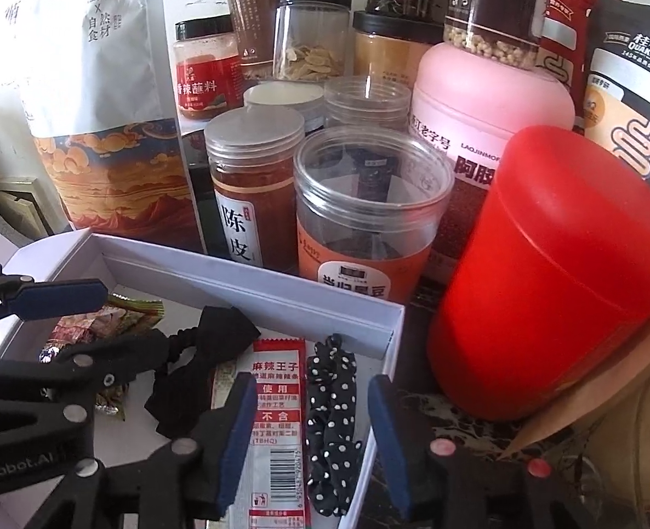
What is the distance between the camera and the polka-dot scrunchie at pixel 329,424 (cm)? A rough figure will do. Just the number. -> 15
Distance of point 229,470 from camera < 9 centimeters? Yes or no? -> yes
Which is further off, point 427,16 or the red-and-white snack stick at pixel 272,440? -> point 427,16
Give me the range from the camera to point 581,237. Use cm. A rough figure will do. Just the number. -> 9
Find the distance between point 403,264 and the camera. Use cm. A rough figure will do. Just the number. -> 17
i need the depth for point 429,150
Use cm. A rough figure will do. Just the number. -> 18
